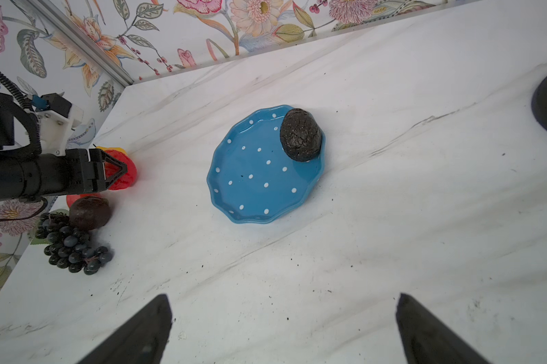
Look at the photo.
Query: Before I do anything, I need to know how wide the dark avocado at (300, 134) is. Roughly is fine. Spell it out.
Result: Six centimetres
